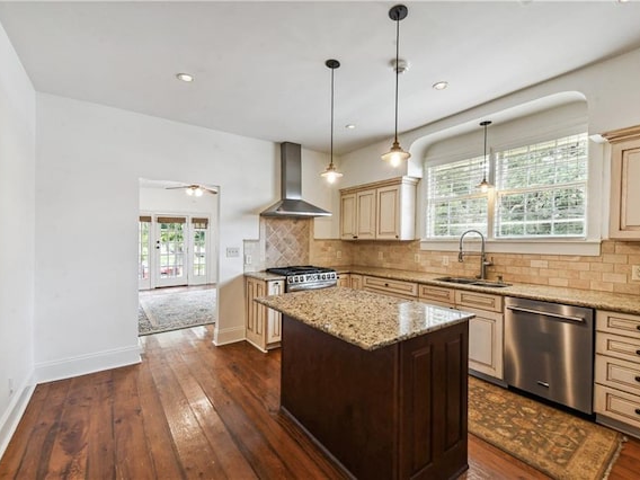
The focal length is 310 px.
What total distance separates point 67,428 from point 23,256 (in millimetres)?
1483

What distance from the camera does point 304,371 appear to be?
86.1 inches

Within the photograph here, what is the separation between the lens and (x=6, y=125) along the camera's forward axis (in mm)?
2277

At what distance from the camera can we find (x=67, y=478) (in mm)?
1851

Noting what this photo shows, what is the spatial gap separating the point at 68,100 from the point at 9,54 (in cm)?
91

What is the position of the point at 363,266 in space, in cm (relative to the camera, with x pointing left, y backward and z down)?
(-74, -507, 44)

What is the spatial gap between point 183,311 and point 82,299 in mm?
2540

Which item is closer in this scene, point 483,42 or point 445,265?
point 483,42

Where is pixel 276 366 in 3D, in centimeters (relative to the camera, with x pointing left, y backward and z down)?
(46, -334, 137)

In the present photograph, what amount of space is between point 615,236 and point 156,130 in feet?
15.0

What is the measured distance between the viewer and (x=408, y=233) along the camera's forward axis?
4.18 meters

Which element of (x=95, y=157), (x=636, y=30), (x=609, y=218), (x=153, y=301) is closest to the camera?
(x=636, y=30)

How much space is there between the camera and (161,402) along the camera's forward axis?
2.66 m

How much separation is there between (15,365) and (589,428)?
4.36 metres

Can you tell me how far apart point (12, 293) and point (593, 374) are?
4.43 meters

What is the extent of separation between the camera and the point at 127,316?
347cm

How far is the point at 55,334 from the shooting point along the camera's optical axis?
10.3 ft

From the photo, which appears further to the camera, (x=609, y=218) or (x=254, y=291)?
(x=254, y=291)

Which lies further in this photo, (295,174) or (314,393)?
(295,174)

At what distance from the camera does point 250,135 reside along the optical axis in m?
4.24

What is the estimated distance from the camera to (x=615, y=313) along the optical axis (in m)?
2.08

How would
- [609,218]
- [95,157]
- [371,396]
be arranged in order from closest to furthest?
[371,396] → [609,218] → [95,157]

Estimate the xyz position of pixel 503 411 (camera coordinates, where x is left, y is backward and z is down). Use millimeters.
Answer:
(-1470, -2385, 1374)
